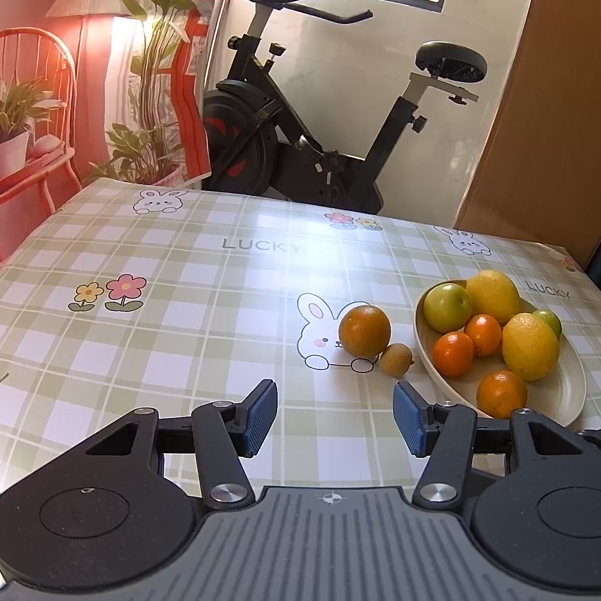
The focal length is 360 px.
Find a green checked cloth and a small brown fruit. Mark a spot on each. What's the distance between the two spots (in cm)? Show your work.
Green checked cloth: at (150, 315), depth ≈ 27.9 cm
Small brown fruit: at (396, 360), depth ≈ 27.4 cm
Difference in the image plane ≈ 21.0 cm
Depth difference = 27.9 - 27.4 = 0.5 cm
Total distance = √(difference in the image plane² + depth difference²) = √(21.0² + 0.5²) = 21.0 cm
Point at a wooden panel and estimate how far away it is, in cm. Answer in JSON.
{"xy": [569, 115], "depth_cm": 48.4}
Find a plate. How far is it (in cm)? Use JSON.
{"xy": [574, 402], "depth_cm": 26.7}
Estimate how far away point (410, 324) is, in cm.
33.9
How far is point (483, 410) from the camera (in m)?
0.25
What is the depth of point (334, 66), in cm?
113.8
